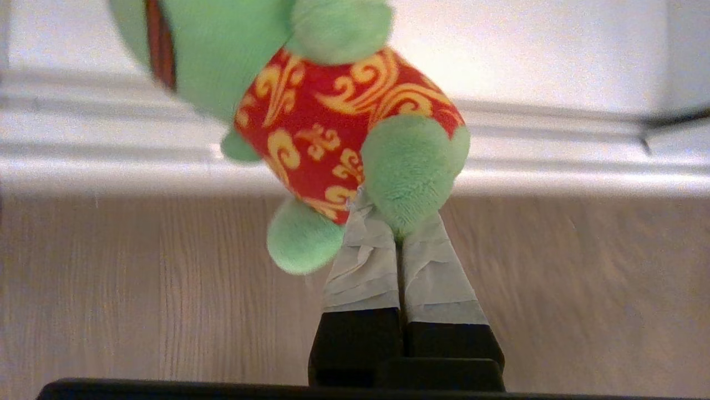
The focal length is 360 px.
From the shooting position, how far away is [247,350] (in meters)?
0.448

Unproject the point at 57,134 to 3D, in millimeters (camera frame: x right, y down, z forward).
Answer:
(-283, -65, 356)

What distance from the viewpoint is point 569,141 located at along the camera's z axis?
497 mm

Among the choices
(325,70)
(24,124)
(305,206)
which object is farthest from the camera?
(24,124)

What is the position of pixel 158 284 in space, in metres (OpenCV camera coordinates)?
(-0.224, 0.095, 0.427)

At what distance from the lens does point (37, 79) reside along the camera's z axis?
353mm

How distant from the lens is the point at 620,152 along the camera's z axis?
0.517m

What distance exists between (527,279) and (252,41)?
21.74 inches

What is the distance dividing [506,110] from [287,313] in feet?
1.248

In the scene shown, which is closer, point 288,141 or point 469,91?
point 288,141

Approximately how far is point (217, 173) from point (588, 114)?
1.623ft

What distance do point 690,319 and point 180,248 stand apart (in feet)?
2.696

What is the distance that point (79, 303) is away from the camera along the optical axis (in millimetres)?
404

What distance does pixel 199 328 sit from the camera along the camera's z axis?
1.429ft

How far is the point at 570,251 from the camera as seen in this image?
0.571 metres

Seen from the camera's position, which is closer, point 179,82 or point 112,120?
point 179,82

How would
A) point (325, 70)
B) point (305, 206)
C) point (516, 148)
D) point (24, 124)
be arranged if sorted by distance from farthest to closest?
point (516, 148)
point (24, 124)
point (305, 206)
point (325, 70)

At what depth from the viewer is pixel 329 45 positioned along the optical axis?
0.109m

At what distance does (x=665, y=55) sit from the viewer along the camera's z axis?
20.26 inches

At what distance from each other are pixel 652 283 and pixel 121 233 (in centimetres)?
79.3

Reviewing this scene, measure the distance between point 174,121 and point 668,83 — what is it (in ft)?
2.110

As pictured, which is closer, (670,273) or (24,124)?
(24,124)

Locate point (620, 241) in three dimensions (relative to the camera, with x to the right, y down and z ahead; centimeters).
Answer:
(44.0, 6.5, 59.5)
